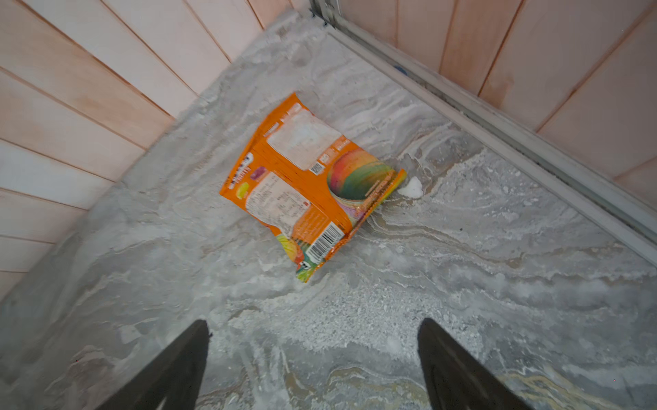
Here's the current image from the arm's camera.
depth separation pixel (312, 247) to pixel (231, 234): 70mm
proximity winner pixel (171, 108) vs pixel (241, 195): pixel (241, 195)
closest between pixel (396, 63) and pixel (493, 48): pixel (493, 48)
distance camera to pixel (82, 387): 279mm
